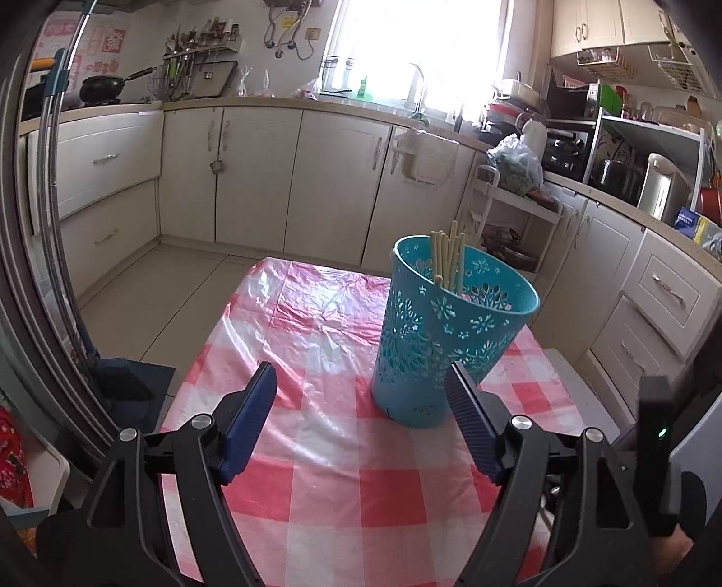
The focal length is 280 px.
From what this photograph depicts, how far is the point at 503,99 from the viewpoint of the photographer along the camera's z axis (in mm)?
1084

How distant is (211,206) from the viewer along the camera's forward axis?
1144 millimetres

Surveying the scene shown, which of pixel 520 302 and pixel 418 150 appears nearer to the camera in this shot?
pixel 520 302

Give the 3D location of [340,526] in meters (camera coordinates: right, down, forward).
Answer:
(-0.014, 0.176, 0.155)

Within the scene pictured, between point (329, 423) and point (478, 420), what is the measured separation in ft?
0.626

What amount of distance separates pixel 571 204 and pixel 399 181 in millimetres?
734

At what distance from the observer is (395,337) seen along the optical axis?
0.729 feet

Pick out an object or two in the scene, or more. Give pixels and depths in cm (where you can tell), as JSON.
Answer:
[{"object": "red-and-white checked tablecloth", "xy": [316, 452], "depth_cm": 21.1}, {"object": "metal pole", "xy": [50, 181]}, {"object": "teal cut-out utensil holder", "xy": [447, 334], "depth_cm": 18.4}, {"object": "white rolling rack", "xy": [506, 226], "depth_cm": 110.2}]

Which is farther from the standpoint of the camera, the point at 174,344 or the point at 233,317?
the point at 174,344

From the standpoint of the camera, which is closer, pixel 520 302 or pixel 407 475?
pixel 407 475

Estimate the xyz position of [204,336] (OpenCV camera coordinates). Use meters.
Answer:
(-0.528, 0.145, 0.836)

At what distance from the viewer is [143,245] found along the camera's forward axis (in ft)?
3.565

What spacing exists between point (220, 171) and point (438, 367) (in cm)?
124.7

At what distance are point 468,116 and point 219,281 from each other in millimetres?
1703

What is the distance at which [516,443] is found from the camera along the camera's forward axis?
0.213 feet

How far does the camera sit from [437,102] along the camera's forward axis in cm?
137.1

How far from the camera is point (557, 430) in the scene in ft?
0.845

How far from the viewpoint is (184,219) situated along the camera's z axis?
117.3 cm
